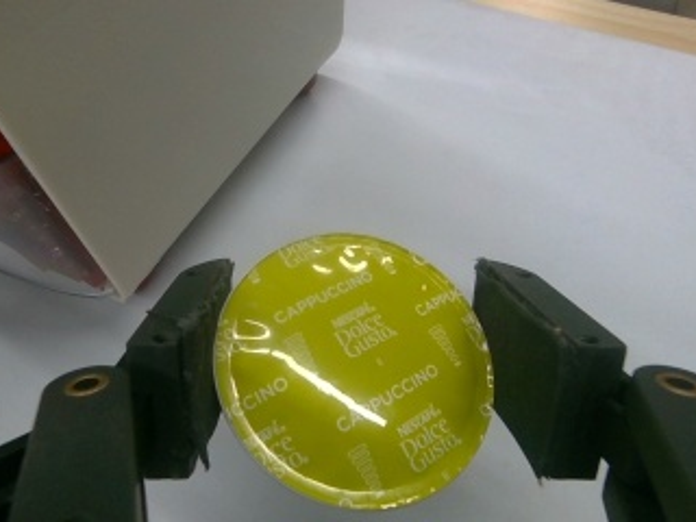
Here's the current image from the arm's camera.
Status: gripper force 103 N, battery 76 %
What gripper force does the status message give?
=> 103 N
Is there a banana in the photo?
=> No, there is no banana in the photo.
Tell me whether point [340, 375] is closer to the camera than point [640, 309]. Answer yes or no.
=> yes
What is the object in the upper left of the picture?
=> A plain greyish-white, box-like object
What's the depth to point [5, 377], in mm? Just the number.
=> 150
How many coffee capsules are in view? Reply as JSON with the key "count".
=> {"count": 1}
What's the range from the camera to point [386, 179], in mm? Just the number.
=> 205
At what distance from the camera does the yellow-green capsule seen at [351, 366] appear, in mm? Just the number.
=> 83
